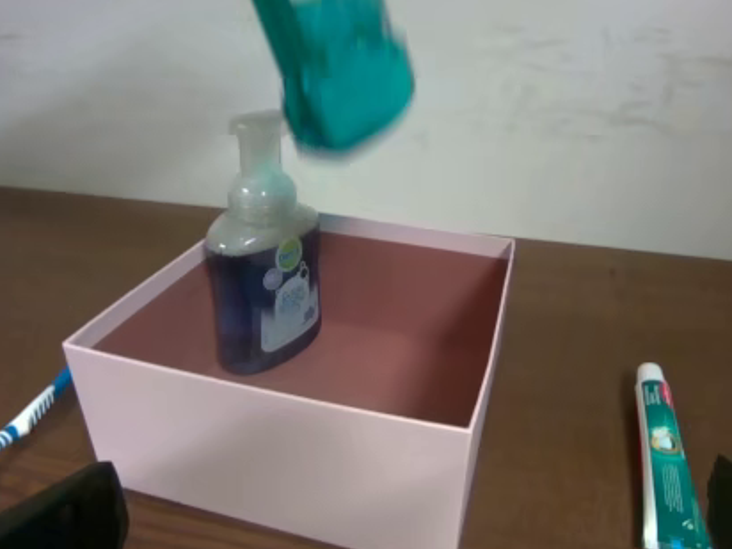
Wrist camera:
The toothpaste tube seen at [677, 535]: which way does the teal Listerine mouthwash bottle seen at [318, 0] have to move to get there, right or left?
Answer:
right
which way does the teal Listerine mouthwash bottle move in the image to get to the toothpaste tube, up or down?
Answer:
down
